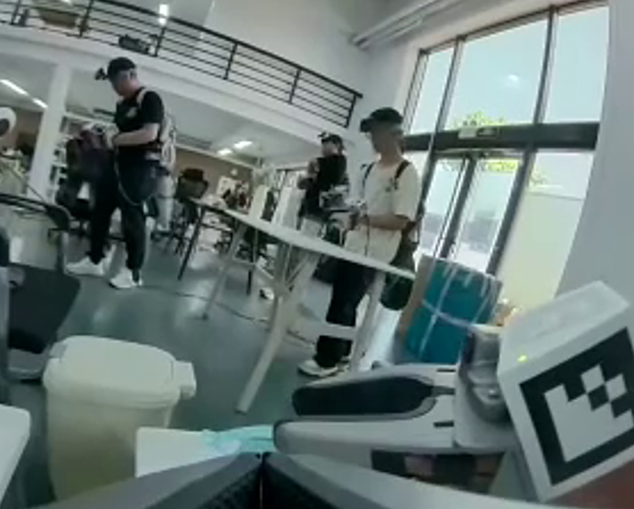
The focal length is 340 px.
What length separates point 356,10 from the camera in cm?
551.0

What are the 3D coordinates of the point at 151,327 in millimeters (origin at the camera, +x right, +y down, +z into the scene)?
(-908, 401, 1732)

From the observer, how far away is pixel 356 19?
5.59 metres

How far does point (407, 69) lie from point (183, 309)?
5.16m

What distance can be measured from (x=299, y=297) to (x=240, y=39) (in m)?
5.41

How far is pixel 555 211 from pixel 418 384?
13.302 feet

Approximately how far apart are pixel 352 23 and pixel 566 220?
4.73 meters

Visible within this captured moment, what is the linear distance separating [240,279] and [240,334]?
56.48 inches

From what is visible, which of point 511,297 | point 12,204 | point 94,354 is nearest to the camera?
point 94,354

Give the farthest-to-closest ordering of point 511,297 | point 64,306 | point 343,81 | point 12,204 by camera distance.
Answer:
point 343,81 > point 511,297 > point 12,204 > point 64,306

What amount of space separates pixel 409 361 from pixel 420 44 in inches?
193.49

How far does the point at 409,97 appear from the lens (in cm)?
543.9

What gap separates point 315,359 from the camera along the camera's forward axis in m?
1.98

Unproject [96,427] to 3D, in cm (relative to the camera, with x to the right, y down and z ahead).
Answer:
(-41.8, 33.7, 53.0)

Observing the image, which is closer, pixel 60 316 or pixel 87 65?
pixel 60 316

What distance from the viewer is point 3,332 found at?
486 millimetres

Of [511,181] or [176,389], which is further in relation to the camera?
[511,181]

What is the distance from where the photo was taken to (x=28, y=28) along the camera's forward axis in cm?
346.6

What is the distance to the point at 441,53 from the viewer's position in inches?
203.83

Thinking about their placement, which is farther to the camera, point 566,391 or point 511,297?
point 511,297

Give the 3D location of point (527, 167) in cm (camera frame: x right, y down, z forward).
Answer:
(240.0, -99.4, 371.9)

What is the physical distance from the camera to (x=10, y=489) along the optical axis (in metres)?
0.24

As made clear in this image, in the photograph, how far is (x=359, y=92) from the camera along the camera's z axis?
6.08m
